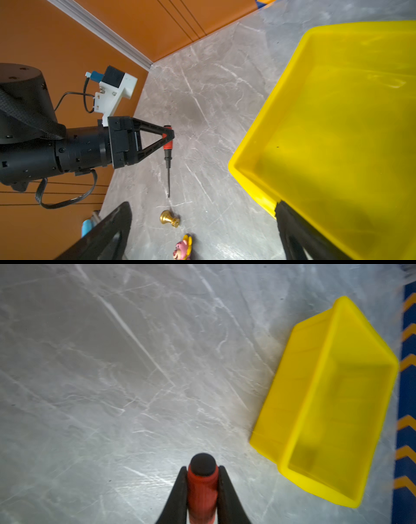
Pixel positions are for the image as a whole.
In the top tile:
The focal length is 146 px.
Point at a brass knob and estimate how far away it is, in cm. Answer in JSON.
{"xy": [169, 218], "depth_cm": 34.7}
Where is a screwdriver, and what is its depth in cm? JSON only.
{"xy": [168, 157], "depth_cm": 27.1}
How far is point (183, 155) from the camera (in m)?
0.410
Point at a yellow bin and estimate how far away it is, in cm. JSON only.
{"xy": [337, 113], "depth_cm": 22.3}
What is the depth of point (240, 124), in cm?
32.8
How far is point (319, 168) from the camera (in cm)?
21.6
